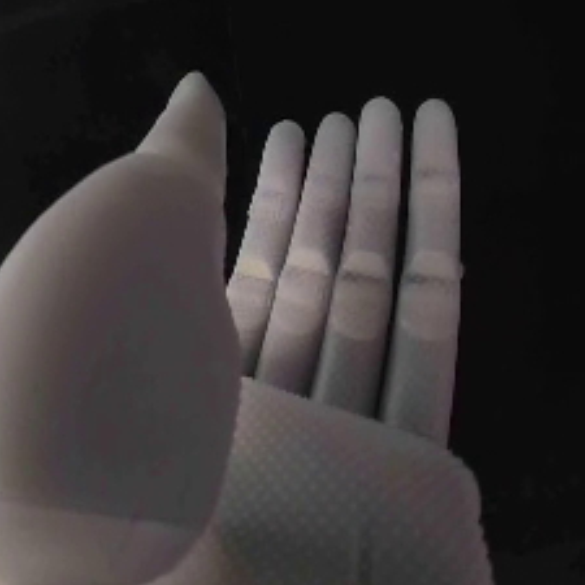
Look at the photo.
Query: What's the camera's distance to the spot at (107, 71), in metres? Roughly is fine.
Result: 0.48
Query: Depth reading at the spot at (256, 11), in metres? Roughly is fine.
Result: 0.44
Query: What's the camera depth reading for the spot at (3, 22), in metres? Roughly is fine.
Result: 0.51
Query: Can you tell how far the spot at (318, 81) is from the camera, in metres? Roughly is fine.
Result: 0.44
Query: For this image, determine the depth of the spot at (471, 115). (in metres) Roughly is fine.
Result: 0.41
Query: Estimate the real-world distance between the spot at (107, 71) and the spot at (471, 115). (in metres) Roughly is fine.
Result: 0.55
Query: Is the separation between the spot at (165, 55) and the camera under 0.19 m?
Result: No.
